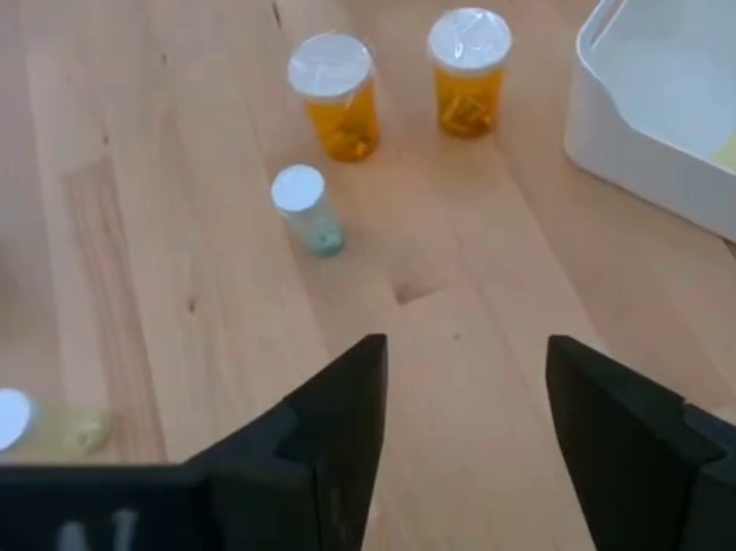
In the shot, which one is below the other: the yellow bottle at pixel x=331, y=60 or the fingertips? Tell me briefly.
The fingertips appear below the yellow bottle at pixel x=331, y=60 in the shot.
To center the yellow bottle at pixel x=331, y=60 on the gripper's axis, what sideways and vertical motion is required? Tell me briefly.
Shift 6.2 centimeters to the left and 6.4 centimeters up.
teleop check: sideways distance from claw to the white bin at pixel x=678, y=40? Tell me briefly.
16.2 centimeters to the right, more or less.
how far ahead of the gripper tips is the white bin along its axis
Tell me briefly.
28.4 centimeters or so.
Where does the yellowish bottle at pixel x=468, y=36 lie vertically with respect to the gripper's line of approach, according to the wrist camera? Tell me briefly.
A correction of 7.6 centimeters up.
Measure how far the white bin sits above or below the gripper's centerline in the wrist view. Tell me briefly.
Roughly 8.0 centimeters up.
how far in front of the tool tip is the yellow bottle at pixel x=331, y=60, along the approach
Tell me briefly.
20.2 centimeters ahead.
